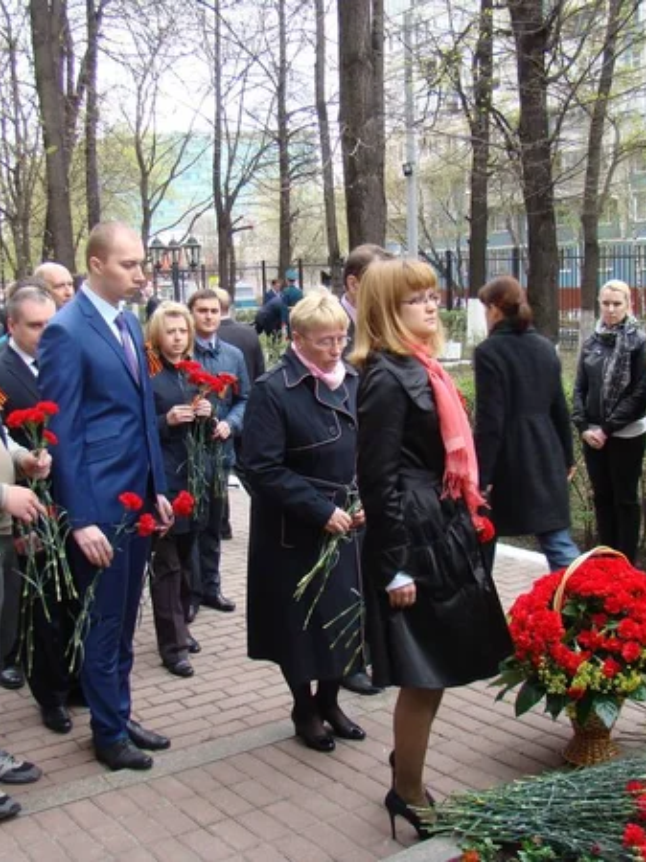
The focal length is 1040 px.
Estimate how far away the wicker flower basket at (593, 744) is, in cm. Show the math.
Endpoints: (563, 751), (618, 751)
Physical size ≈ 22.0 cm
Size in pixels = 618 − 563 = 55 px
Distance from the camera = focal length × physical size / size in pixels = 1040 × 22.0 / 55 = 416.0 cm
